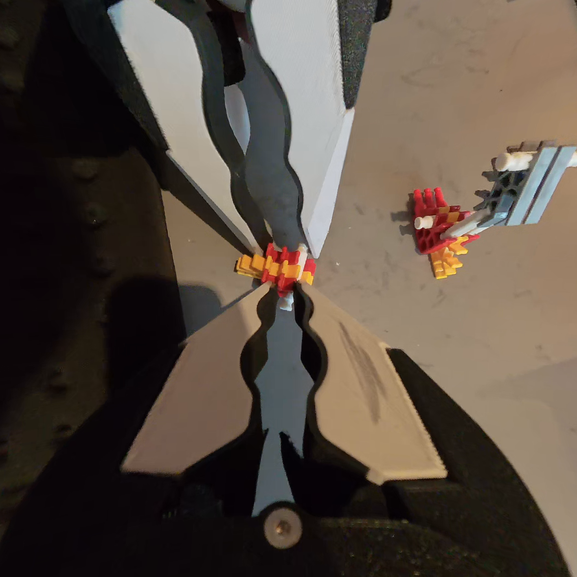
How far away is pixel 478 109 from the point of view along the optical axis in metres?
0.216

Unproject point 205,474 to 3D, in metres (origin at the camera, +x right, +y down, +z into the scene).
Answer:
(-0.016, 0.037, 0.061)

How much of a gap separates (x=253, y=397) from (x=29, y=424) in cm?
10.7

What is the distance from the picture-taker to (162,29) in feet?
0.350

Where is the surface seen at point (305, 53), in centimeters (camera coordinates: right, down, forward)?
(0.5, -6.9, 10.5)

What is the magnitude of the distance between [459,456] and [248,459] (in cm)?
4.4

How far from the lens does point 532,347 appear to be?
18.5 centimetres

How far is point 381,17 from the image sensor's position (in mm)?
204

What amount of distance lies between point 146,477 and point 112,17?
0.129m

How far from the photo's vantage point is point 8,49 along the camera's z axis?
0.154 m

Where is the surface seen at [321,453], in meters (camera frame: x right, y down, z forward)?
(0.007, 0.036, 0.068)

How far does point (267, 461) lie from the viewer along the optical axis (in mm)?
150

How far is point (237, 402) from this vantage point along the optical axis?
0.075 meters

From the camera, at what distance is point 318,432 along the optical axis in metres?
0.069

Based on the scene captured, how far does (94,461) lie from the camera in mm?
61

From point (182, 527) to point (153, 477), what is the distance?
0.048 ft
